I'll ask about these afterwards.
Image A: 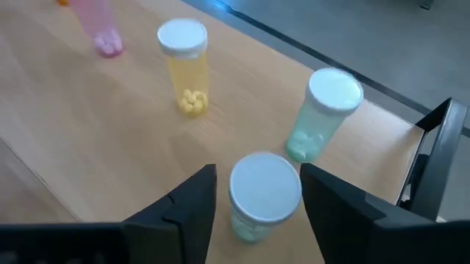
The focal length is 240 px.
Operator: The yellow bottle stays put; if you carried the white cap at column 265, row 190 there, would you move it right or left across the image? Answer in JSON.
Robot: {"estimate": "left"}
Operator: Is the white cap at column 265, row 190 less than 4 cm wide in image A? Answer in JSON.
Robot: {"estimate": true}
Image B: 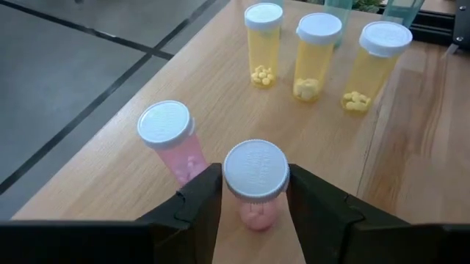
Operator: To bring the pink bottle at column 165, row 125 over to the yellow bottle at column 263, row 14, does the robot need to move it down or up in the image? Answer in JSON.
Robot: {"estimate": "up"}
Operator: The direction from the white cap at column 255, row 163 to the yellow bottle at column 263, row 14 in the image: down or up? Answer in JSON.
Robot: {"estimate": "up"}
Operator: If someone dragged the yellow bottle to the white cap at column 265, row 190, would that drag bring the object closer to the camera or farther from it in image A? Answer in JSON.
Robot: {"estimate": "closer"}
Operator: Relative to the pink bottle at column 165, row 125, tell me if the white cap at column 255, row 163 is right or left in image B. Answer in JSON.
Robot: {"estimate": "right"}
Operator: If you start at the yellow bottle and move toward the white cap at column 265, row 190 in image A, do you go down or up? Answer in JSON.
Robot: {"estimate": "down"}
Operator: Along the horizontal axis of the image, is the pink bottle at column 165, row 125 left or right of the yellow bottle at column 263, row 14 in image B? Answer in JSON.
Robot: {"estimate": "left"}
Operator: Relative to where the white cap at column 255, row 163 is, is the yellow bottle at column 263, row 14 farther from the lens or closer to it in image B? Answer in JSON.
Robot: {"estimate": "farther"}
